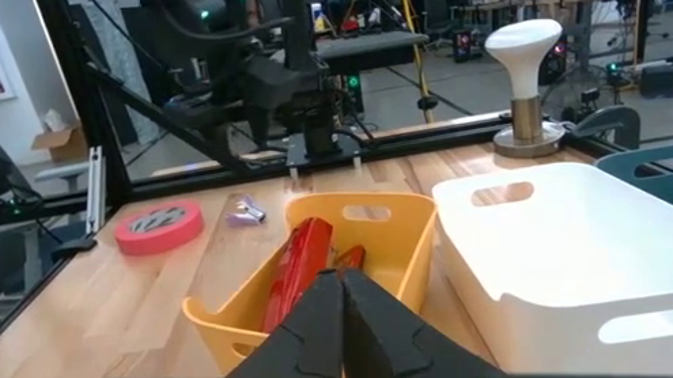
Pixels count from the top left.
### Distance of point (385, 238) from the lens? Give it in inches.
16.4 in

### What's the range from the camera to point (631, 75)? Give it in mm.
3768 mm

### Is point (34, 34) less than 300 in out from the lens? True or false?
True

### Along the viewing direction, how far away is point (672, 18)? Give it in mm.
3814 mm

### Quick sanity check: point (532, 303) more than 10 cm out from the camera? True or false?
True

